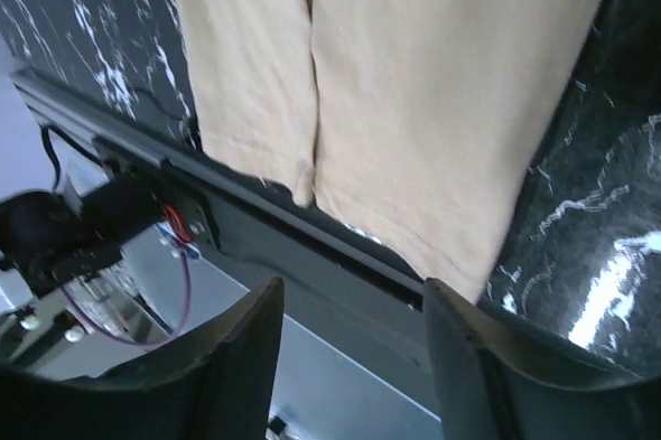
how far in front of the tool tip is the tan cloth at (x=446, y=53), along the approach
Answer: About 8.5 centimetres.
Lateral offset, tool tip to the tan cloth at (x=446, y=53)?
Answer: Approximately 3.8 centimetres to the right.
